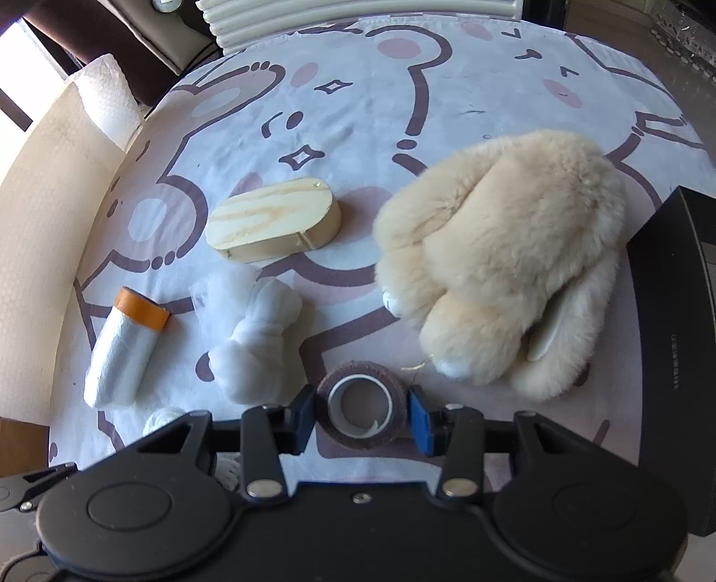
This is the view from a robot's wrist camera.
What is the distance between the camera and the point at column 347, row 437 (meters)? Leave out the unit.
0.127

Could you work out the distance between the point at column 619, row 223 and the point at column 287, row 348 (meters)? Leave out the unit.
0.195

Estimate the camera's range to the point at column 170, row 167. (in meters) Leave out the unit.
0.283

Report the depth value at the point at column 177, row 281. (in meters) Leave out the unit.
0.229

How much larger is the depth of the point at column 146, row 325 than that of the point at column 619, row 223 (meters)? Leave out the unit.
0.071

Using depth, how far is the point at column 177, row 281 from the point at column 170, row 167 (meters)? Leave out the unit.
0.150

Depth reading at the point at column 349, row 334 (meters)? Leave out the unit.
0.189

Could you estimate how far the point at column 287, row 348 is from the camera (meters)? Leave out the unit.
0.193

